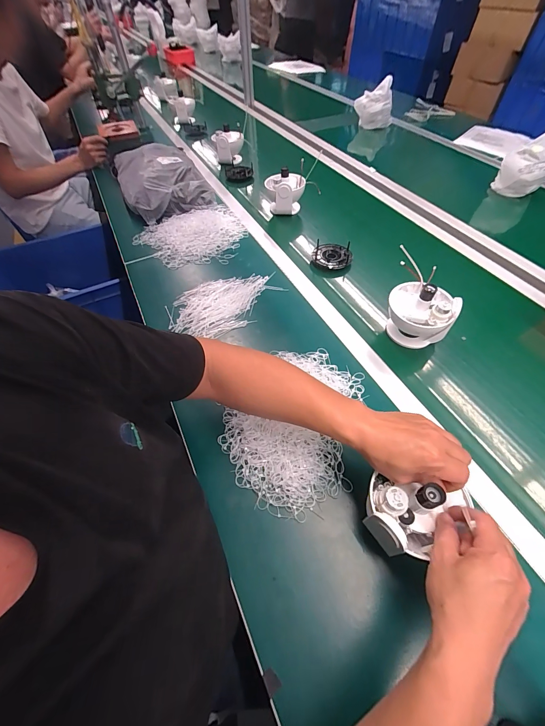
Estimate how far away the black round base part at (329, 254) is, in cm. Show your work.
Endpoints: (311, 255), (352, 255)
Physical size ~ 10.5 cm
Size in the image = 352 - 311 = 41 px
Focal length ~ 300 px
Depth = focal length * physical size / size in the image = 300 * 10.5 / 41 = 76.8 cm
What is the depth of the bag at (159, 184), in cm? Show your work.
Endpoints: (122, 194), (197, 169)
Physical size ~ 24.8 cm
Size in the image = sqrt((197 - 122)**2 + (194 - 169)**2) = 79 px
Depth = focal length * physical size / size in the image = 300 * 24.8 / 79 = 94.2 cm
